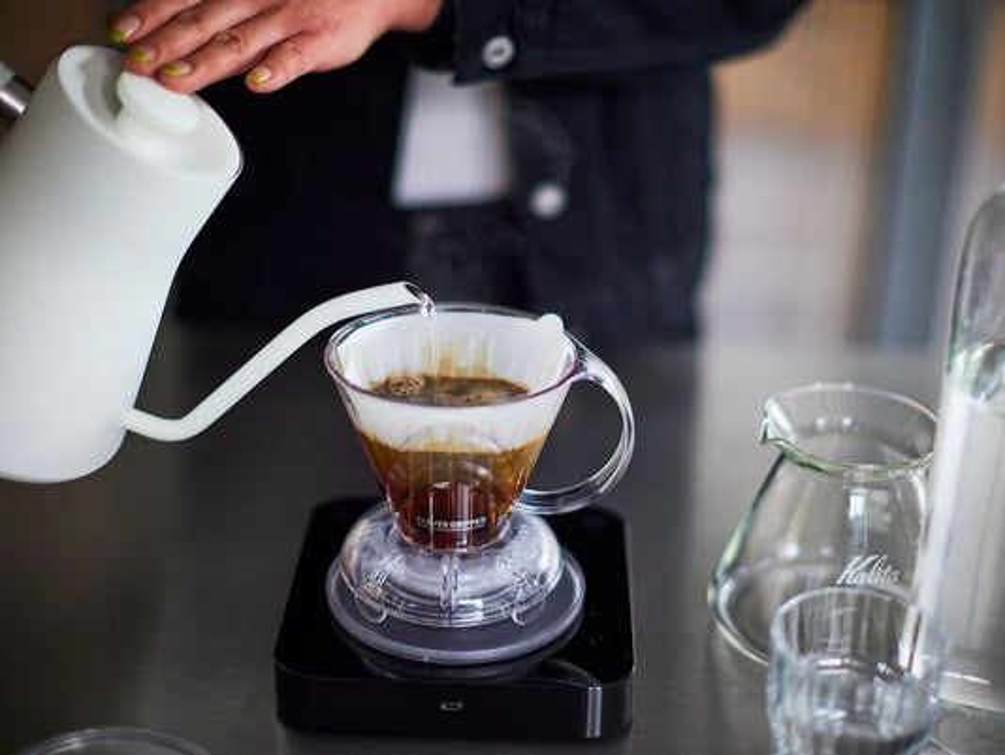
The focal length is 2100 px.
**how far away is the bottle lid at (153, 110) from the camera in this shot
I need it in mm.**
Somewhere near 859 millimetres.

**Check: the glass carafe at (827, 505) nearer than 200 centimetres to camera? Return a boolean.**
True

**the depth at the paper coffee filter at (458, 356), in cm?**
It's about 96.1 centimetres away.

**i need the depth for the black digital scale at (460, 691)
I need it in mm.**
896 millimetres, roughly.

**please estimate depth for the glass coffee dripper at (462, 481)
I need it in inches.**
It's 36.1 inches away.

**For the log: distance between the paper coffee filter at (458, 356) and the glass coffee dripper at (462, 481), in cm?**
About 7.1 centimetres apart.

